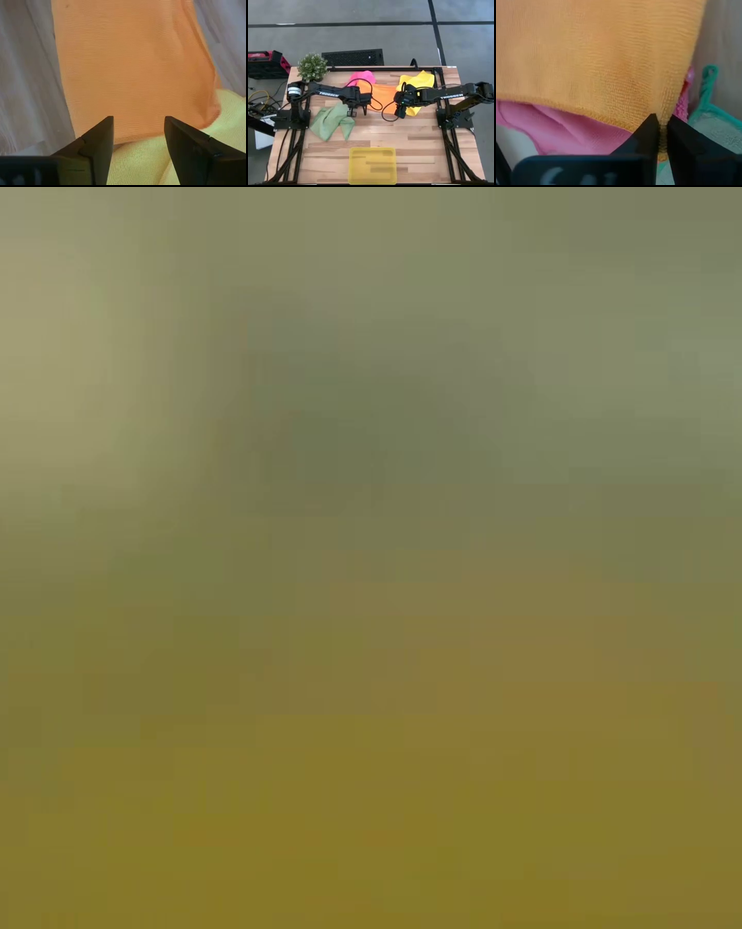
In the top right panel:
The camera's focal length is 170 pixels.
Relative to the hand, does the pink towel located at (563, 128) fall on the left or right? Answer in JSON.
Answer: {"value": "left"}
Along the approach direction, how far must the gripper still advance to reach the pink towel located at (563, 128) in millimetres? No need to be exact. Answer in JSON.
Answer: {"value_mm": 43}
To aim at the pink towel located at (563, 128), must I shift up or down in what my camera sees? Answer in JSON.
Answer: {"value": "down"}
